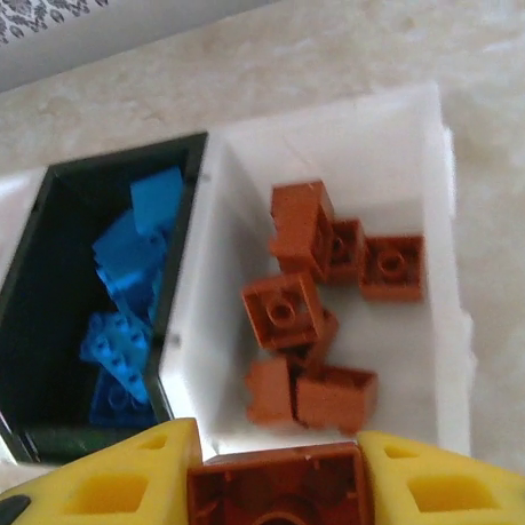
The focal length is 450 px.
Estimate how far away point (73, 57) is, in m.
0.523
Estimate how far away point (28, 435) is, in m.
0.247
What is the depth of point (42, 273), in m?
0.272
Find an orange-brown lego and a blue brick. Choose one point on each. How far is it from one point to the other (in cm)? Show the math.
Orange-brown lego: pixel (392, 265), depth ≈ 24.1 cm
Blue brick: pixel (156, 193), depth ≈ 25.7 cm
Difference across the image ≈ 13.7 cm
Depth difference = 25.7 − 24.1 = 1.6 cm
Straight-line distance = √(difference across the image² + depth difference²) = √(13.7² + 1.6²) = 13.8 cm
